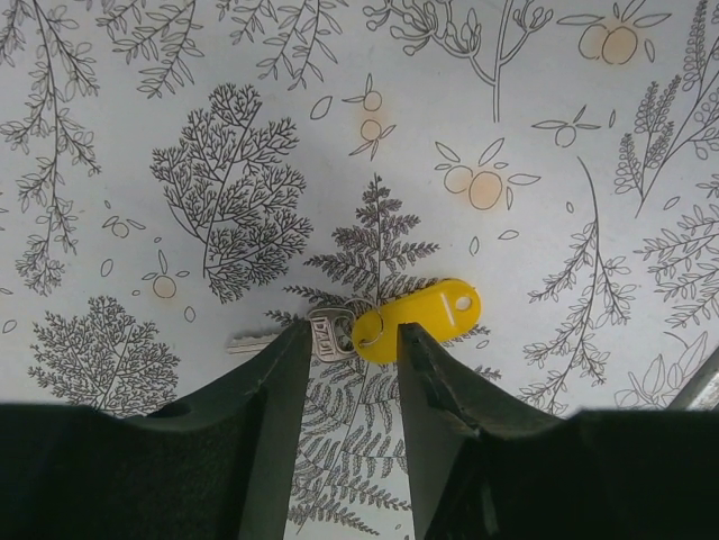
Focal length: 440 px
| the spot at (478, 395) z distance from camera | 8.4 cm |
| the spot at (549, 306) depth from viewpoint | 15.9 cm |
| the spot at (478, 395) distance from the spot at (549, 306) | 9.0 cm |
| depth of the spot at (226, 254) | 15.9 cm |
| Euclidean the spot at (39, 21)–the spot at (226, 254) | 9.2 cm |
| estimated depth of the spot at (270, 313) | 16.5 cm |
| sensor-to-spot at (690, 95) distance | 13.6 cm |
